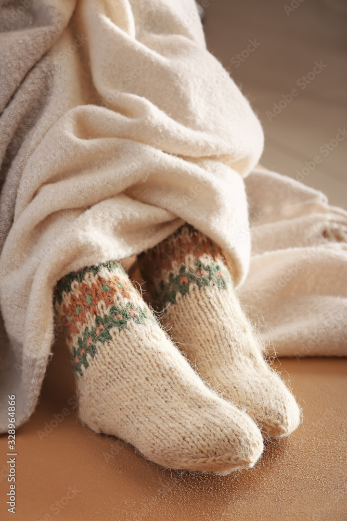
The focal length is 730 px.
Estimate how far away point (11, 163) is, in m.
0.848
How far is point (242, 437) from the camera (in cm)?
66.5
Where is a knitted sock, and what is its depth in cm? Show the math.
Pixel: (215, 327)
Opposite edges: (162, 242), (284, 435)
Span in the image = √((284 − 162)² + (435 − 242)²) = 228 px
Physical span ≈ 25.0 cm
Depth = focal length × physical span / span in the image = 730 × 25.0 / 228 = 80.0 cm
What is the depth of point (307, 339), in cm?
86.9
